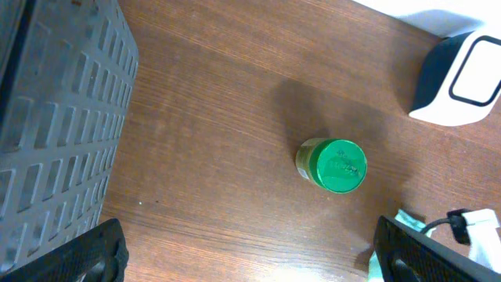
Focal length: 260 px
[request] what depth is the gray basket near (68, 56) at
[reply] 15.4 cm.
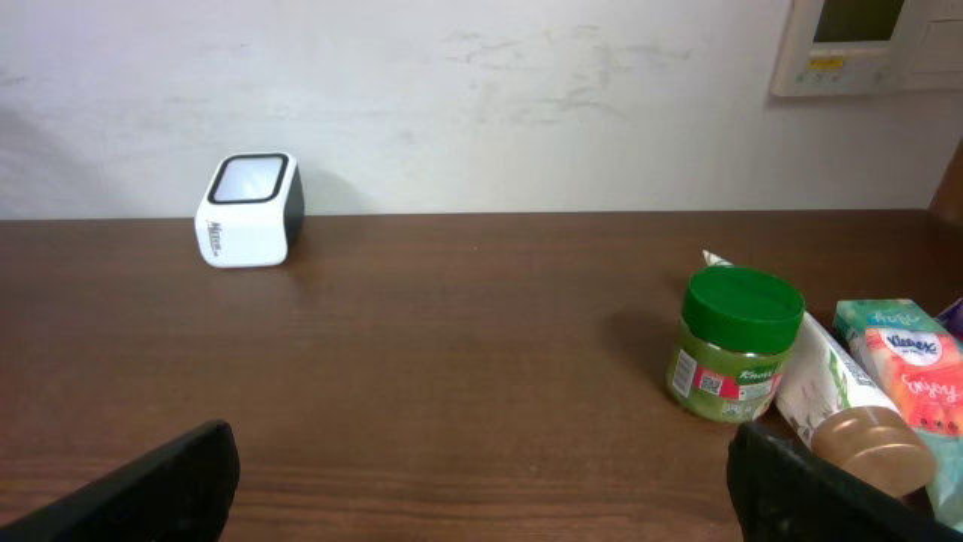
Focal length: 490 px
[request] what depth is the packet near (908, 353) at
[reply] 31.9 cm.
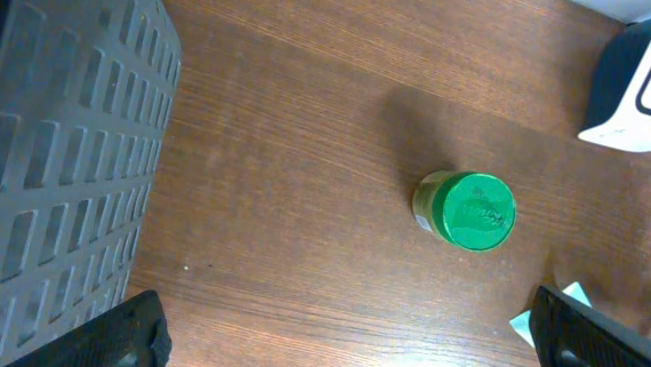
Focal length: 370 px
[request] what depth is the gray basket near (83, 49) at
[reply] 16.0 cm.
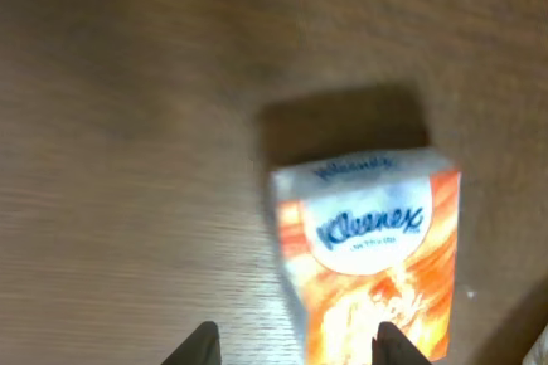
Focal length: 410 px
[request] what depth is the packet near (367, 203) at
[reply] 11.1 cm.
